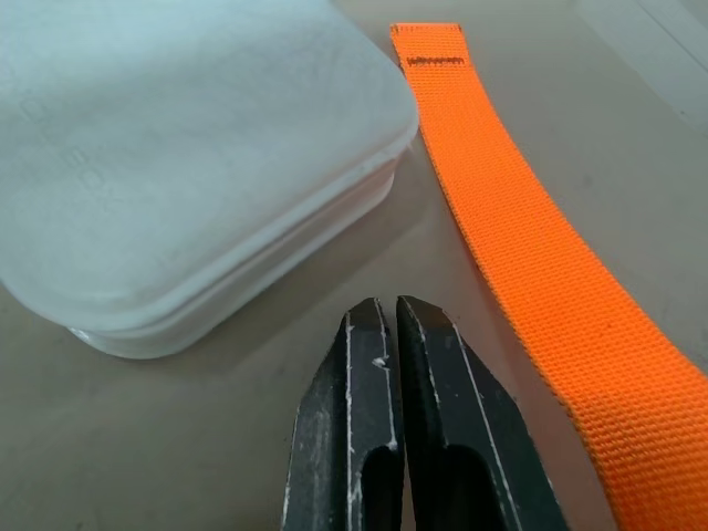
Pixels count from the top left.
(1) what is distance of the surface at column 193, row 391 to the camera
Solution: about 8.8 cm
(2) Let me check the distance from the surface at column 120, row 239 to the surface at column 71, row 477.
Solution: about 4.5 cm
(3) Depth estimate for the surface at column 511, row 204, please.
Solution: about 12.1 cm
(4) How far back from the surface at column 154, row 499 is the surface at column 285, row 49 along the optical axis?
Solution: about 2.2 cm
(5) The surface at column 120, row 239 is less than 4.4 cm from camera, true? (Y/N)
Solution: N
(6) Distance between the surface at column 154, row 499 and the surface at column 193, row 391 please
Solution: about 2.0 cm
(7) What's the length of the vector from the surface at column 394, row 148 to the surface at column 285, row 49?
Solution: about 3.6 cm
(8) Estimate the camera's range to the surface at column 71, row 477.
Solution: about 7.9 cm
